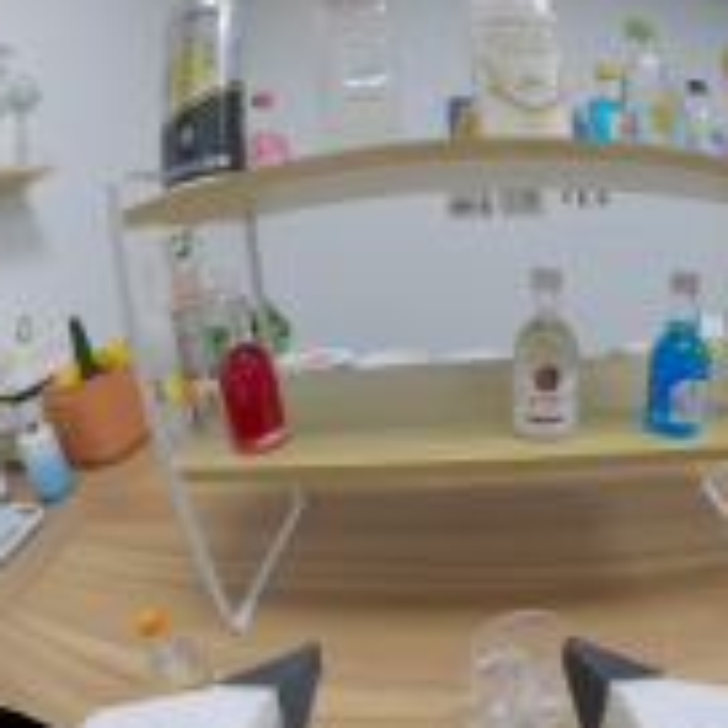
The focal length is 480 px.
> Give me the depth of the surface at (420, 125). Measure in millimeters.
Close to 1867 millimeters.
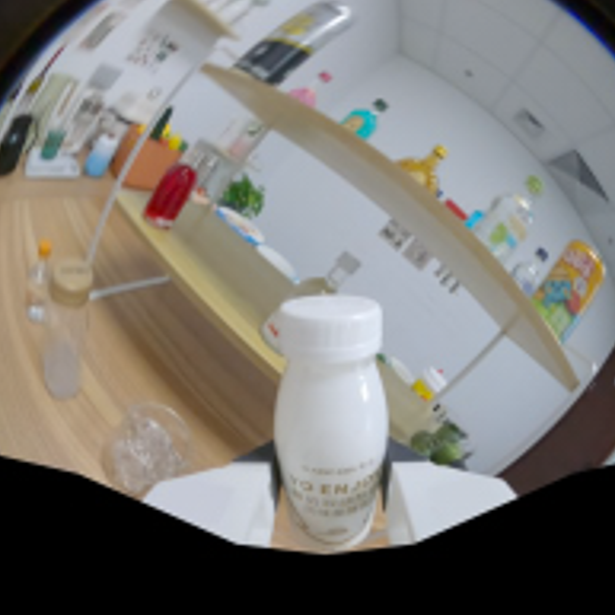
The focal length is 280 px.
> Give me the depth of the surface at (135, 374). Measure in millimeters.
Close to 284 millimeters.
